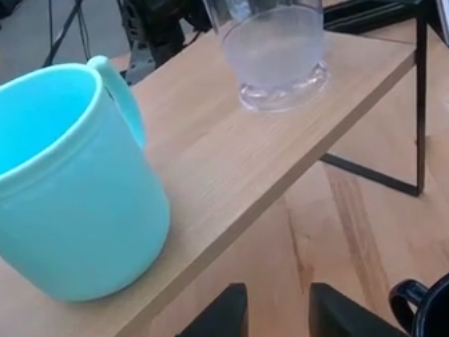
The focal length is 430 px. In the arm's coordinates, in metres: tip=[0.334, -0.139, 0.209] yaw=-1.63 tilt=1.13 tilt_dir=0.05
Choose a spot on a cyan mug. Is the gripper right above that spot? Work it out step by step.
Cyan mug: pixel (32, 166)
Where the gripper would land: below the picture
Offset right in the picture ~ -0.082 m
Offset up in the picture ~ 0.061 m
Picture right, in the arm's axes = (cos(yaw), sin(yaw)) = (cos(-1.63), sin(-1.63)) = (-0.059, -0.998)
Picture up, in the arm's axes = (-sin(yaw), cos(yaw)) = (0.998, -0.059)
Move = offset right * picture right + offset up * picture up = -0.082 * (-0.059, -0.998) + 0.061 * (0.998, -0.059) = (0.066, 0.078) m
New position = tip + move = (0.334, -0.139) + (0.066, 0.078) = (0.400, -0.061) m
Length of the move = sqrt(0.066**2 + 0.078**2) = 0.102 m
Lined up (within 0.02 m)? 0.102 >= 0.02, so no
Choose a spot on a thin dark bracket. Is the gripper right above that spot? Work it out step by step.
Thin dark bracket: pixel (413, 4)
Where the gripper would land: below the picture
Offset right in the picture ~ 0.096 m
Offset up in the picture ~ 0.226 m
Picture right, in the arm's axes = (cos(yaw), sin(yaw)) = (cos(-1.63), sin(-1.63)) = (-0.059, -0.998)
Picture up, in the arm's axes = (-sin(yaw), cos(yaw)) = (0.998, -0.059)
Move = offset right * picture right + offset up * picture up = 0.096 * (-0.059, -0.998) + 0.226 * (0.998, -0.059) = (0.220, -0.109) m
New position = tip + move = (0.334, -0.139) + (0.220, -0.109) = (0.554, -0.248) m
Length of the move = sqrt(0.220**2 + (-0.109)**2) = 0.246 m
Lined up (within 0.02 m)? 0.246 >= 0.02, so no
